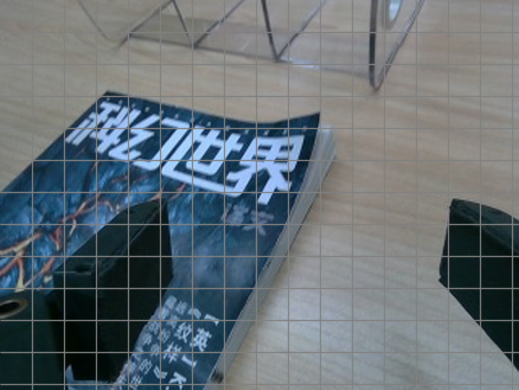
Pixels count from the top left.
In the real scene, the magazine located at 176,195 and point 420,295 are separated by 13.0 cm, point to point.
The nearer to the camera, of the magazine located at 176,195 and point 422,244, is point 422,244.
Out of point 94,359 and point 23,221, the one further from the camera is point 23,221.
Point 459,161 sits 18.1 cm from the camera.
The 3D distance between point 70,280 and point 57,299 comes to 0.5 cm.
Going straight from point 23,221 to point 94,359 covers 17.3 cm.
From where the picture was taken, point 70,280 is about 6.5 cm away.
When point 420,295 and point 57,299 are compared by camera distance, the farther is point 420,295.
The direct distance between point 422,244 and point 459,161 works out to 5.5 cm.
